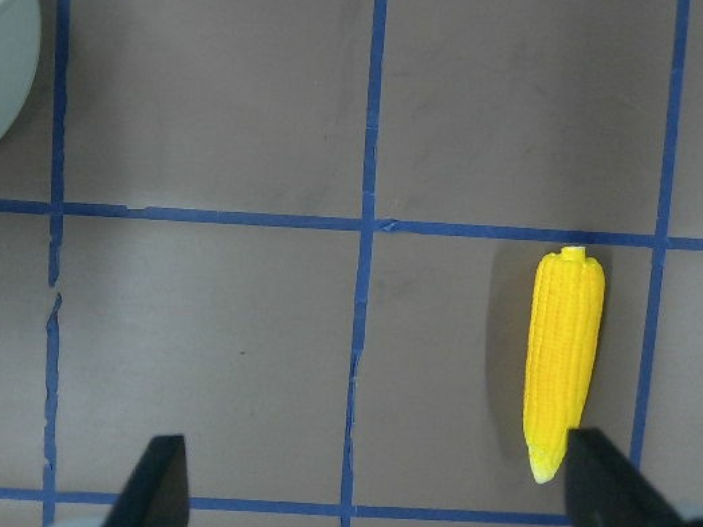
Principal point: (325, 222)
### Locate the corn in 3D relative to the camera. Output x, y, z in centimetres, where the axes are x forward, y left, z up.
(45.7, -17.9, -4.2)

